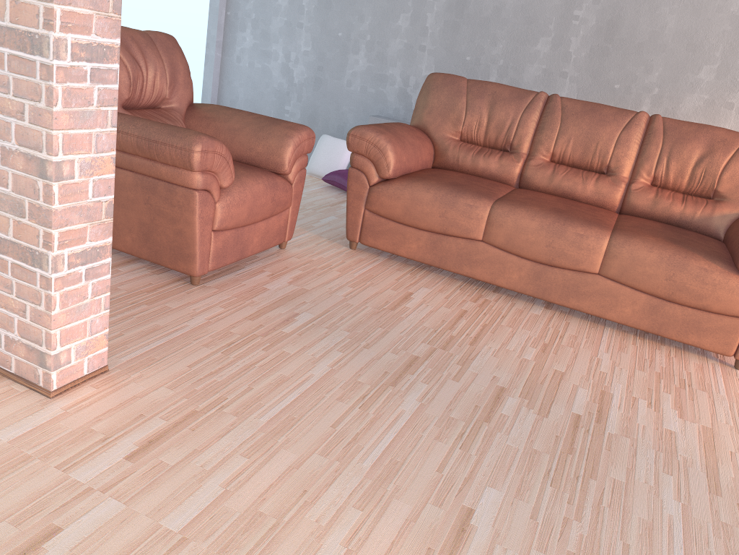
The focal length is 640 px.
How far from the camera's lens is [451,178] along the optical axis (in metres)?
3.41

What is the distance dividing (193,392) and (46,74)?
37.0 inches

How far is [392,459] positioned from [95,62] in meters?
1.27

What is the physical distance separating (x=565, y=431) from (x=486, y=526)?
610 millimetres

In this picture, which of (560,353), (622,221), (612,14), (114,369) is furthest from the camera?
(612,14)

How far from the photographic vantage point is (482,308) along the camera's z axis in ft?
9.78

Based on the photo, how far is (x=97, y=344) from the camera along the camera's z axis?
1.85 metres

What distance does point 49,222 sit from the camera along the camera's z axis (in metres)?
1.59

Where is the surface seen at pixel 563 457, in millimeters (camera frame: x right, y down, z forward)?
(584, 540, 1928)

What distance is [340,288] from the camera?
9.49 feet

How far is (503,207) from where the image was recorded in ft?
10.1

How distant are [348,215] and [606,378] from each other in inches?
60.6

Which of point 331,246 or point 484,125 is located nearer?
point 331,246

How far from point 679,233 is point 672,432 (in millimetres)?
1287

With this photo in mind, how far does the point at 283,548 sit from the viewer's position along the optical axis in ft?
4.58

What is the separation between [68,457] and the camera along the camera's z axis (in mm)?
1545

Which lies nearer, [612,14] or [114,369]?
[114,369]

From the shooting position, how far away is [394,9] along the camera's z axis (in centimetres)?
477

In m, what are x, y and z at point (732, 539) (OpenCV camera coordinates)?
(0.96, 0.69, 1.70)

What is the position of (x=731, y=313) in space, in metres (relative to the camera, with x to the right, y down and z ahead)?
(1.56, 0.16, 2.75)

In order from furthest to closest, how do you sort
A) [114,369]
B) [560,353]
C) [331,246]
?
1. [331,246]
2. [560,353]
3. [114,369]

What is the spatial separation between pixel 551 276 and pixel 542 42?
215cm

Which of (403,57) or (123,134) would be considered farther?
(403,57)
